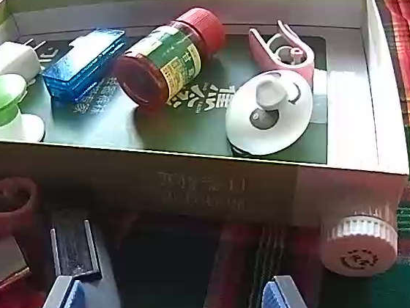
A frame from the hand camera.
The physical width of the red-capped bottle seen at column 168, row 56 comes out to 1.2 in.
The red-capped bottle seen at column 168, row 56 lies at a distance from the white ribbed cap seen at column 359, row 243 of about 4.8 in.
